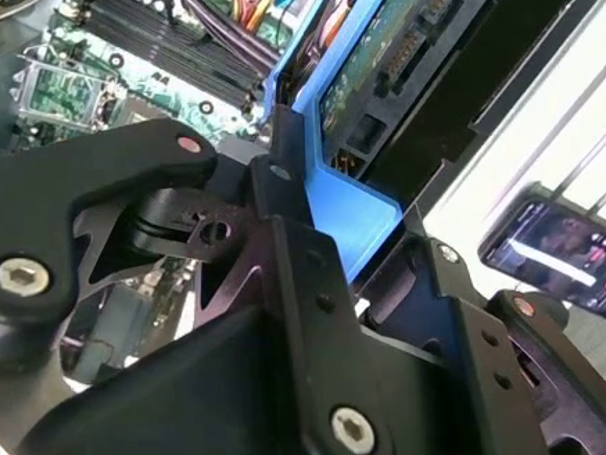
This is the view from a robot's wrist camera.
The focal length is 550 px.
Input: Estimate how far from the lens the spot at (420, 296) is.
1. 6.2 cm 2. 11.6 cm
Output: 2
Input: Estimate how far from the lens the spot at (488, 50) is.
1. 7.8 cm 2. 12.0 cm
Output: 2
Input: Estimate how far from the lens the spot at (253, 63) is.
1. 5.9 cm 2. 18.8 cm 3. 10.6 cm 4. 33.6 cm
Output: 4
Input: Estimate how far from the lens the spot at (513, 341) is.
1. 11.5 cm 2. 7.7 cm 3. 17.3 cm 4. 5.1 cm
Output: 1
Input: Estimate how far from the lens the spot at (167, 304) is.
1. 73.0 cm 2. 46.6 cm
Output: 2
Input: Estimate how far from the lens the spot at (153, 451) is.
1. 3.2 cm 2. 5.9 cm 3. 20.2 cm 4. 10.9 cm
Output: 2
